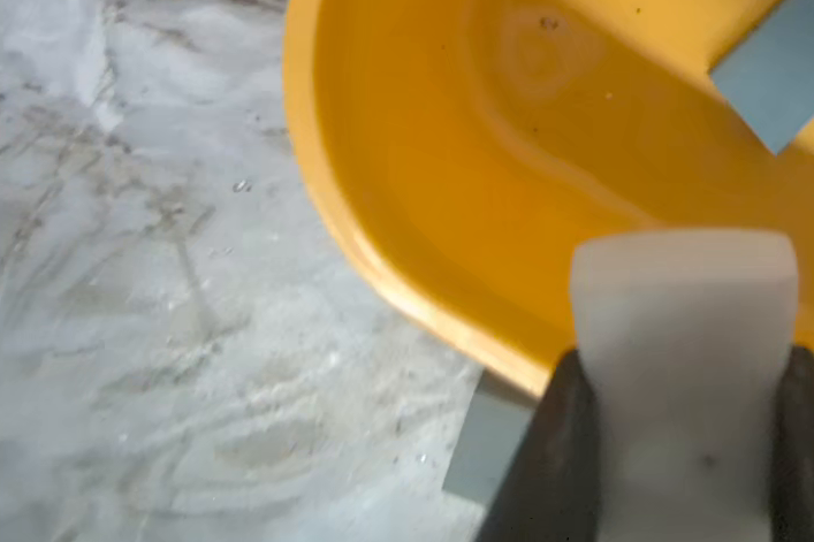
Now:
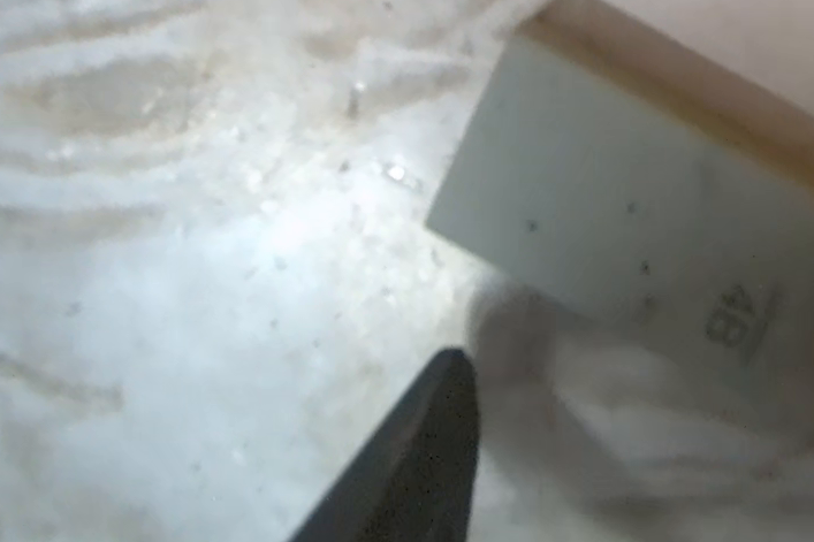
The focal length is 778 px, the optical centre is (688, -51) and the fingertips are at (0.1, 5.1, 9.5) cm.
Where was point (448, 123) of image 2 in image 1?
[448, 430]
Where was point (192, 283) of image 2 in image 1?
[320, 534]
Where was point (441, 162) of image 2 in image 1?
[446, 451]
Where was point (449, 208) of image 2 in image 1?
[453, 478]
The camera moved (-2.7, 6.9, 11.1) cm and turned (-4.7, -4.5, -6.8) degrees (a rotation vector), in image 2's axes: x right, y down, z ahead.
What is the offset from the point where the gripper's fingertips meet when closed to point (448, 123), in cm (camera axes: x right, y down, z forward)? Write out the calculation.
In image 1: (448, 430)
Lens distortion: small, but non-square pixels can throw off triangulation
Depth by eye ≈ 9.7 cm
Right of the camera ≈ -3.0 cm
Down from the camera ≈ 2.0 cm
Offset = (right, down, depth) − fingertips = (-3.0, 2.0, 9.7) − (0.1, 5.1, 9.5) = (-3.1, -3.1, 0.2) cm
Between the fingers? no
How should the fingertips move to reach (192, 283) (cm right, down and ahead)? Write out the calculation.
In image 1: (320, 534)
Lens distortion: small
Without the rotation = (320, 534) rotated by (4.7, 4.5, 6.8) degrees = (352, 383)
Parallax in x = 352 − 192 = 160 px
Pixels from centre = 352 − 688 = -336 px
Depth = (focal length × move right − pixels from centre × move ahead) / parallax = (778 × (-2.7) − (-336) × 11.1) / 160 = (-2100.6 − (-3729.6)) / 160 = 1629 / 160 = 10.2 cm
Right of the camera ≈ -6.5 cm
Down from the camera ≈ 4.1 cm
Offset = (right, down, depth) − fingertips = (-6.5, 4.1, 10.2) − (0.1, 5.1, 9.5) = (-6.6, -1.0, 0.7) cm
Between the fingers? no
